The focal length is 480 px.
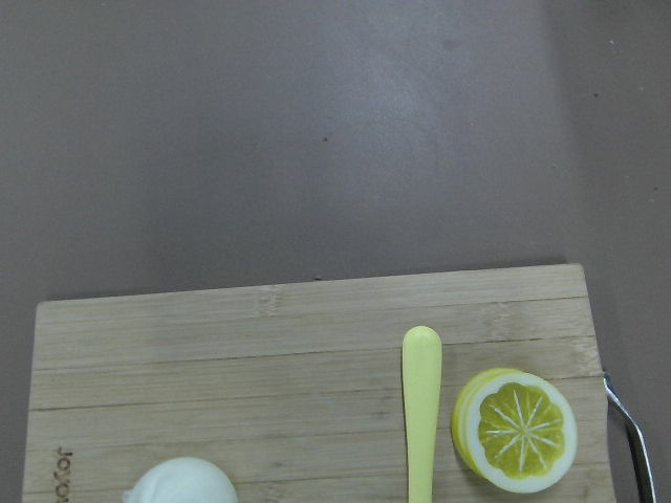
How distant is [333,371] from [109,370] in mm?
133

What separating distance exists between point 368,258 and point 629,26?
0.248m

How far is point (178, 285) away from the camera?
310mm

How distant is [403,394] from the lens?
0.899 ft

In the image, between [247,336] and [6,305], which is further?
[6,305]

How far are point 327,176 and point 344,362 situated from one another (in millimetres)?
122

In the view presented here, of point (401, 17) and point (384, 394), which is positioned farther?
point (401, 17)

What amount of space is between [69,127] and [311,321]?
0.223m

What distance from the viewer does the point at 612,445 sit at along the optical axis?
0.274m

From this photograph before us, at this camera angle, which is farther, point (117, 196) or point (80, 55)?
point (80, 55)

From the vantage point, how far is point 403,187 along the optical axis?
1.046ft

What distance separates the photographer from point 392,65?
34.0 centimetres

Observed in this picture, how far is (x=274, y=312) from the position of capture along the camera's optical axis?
0.289 meters

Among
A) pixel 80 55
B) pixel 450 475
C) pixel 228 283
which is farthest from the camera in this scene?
pixel 80 55

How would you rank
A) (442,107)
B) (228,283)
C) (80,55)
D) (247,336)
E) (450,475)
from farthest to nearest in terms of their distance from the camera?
(80,55), (442,107), (228,283), (247,336), (450,475)

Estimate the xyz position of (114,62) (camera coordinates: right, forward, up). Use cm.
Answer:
(-16.1, 35.2, 13.6)

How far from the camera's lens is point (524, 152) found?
320 mm

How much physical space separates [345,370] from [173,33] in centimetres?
27.1

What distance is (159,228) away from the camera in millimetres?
320

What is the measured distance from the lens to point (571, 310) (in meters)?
0.278

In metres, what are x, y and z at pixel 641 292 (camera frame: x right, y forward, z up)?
(0.185, 0.295, -0.026)

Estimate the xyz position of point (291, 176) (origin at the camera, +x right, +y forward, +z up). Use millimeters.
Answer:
(-30, 325, 49)

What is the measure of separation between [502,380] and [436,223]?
105 mm
